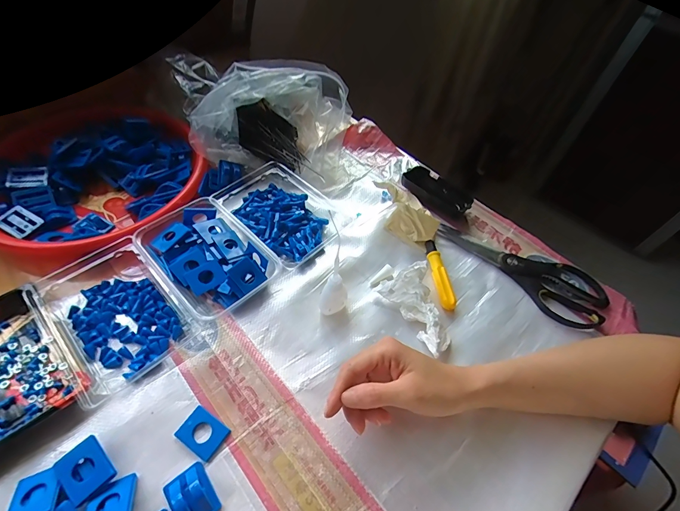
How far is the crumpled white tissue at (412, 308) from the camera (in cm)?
39.4
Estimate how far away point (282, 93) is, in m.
0.485
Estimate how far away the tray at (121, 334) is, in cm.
37.9
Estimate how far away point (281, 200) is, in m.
0.466
